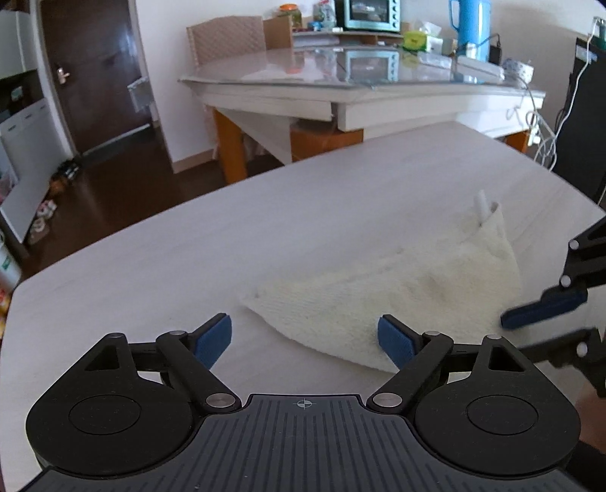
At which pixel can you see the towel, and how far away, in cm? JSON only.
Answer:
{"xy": [383, 299], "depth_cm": 19.2}

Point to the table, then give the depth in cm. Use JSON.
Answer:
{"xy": [227, 235], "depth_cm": 25.9}

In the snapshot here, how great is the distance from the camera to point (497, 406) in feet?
0.156

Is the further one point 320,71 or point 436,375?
point 320,71

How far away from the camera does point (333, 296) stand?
20.0cm

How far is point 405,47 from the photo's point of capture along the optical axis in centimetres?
83.8

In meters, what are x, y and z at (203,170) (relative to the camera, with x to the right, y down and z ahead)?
(-0.666, -0.530, 1.745)

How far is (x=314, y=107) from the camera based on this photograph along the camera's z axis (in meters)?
0.339

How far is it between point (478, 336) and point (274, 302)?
15.0cm

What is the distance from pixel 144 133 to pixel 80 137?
2.945 ft

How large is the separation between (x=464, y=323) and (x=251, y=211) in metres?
0.220

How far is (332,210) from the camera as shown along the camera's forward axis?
276 mm

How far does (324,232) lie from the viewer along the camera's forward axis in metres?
0.253

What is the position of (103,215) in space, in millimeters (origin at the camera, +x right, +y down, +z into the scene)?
(-1295, -226, 1493)

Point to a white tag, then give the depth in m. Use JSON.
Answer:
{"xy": [482, 206], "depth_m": 0.262}

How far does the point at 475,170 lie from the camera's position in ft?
1.081

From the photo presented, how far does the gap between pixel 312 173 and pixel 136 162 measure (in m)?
2.272

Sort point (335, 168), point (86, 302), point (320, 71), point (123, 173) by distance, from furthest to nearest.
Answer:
1. point (123, 173)
2. point (320, 71)
3. point (335, 168)
4. point (86, 302)

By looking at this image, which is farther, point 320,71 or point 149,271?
point 320,71

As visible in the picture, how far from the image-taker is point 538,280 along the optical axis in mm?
191
